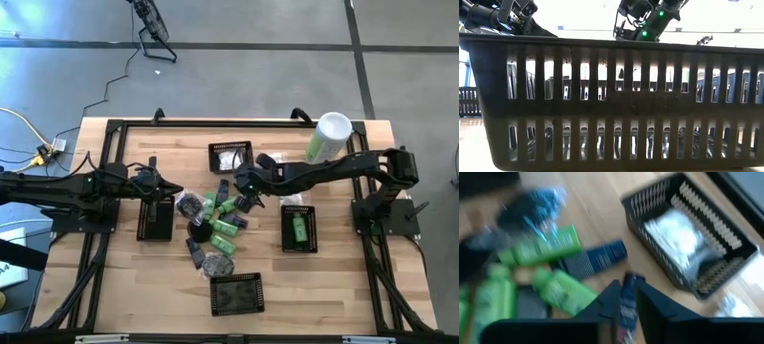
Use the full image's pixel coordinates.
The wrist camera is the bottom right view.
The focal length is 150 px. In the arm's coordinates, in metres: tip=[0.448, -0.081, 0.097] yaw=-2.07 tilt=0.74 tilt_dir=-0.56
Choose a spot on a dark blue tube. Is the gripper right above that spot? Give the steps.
Dark blue tube: pixel (626, 301)
Where the gripper would land: (618, 300)
Error right in the picture ≈ 0.009 m
Error up in the picture ≈ -0.003 m
Picture right, in the arm's axes = (cos(yaw), sin(yaw)) = (cos(-2.07), sin(-2.07)) = (-0.479, -0.878)
Picture up, in the arm's axes = (-sin(yaw), cos(yaw)) = (0.878, -0.479)
Move = error right × picture right + error up × picture up = 0.009 × (-0.479, -0.878) + (-0.003) × (0.878, -0.479) = (-0.007, -0.006) m
Goal = tip + move = (0.448, -0.081) + (-0.007, -0.006) = (0.441, -0.087) m
Distance to move = √((-0.007)² + (-0.006)²) = 0.009 m
Lined up (within 0.02 m)? 0.009 < 0.02, so yes
